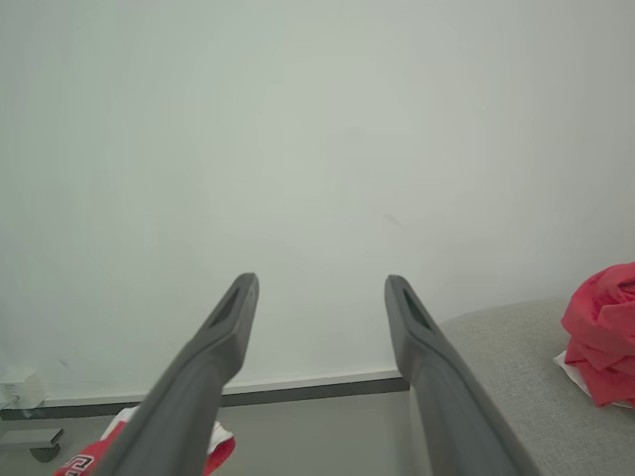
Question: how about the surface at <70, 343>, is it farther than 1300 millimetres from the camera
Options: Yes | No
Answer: No

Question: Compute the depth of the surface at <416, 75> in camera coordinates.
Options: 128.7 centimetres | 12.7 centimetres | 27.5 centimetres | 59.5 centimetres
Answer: 59.5 centimetres

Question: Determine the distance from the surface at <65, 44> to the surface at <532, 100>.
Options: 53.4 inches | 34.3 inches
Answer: 34.3 inches

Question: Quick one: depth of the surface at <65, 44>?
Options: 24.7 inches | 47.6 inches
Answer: 24.7 inches

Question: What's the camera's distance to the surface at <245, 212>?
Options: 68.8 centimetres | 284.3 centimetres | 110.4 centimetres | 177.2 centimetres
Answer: 68.8 centimetres

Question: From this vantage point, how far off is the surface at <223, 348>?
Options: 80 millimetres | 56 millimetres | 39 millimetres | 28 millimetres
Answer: 80 millimetres

